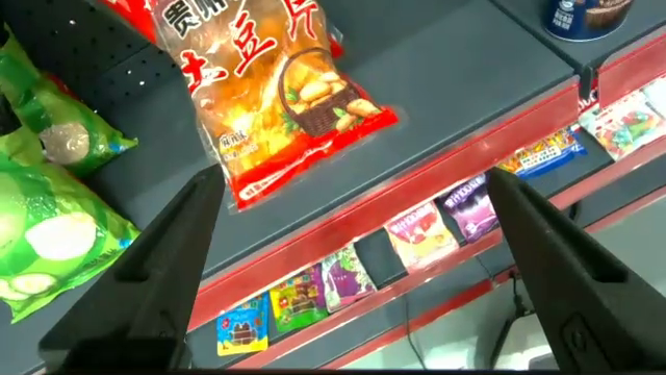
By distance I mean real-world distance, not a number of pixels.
est. distance point (28, 326) to point (120, 33)	0.336 meters
closest to lens, point (545, 145) or point (120, 33)	point (120, 33)
distant one of point (305, 294), point (28, 326)	point (305, 294)
measured depth of point (146, 203)	0.381 meters
depth reading for point (633, 293)	0.076 meters
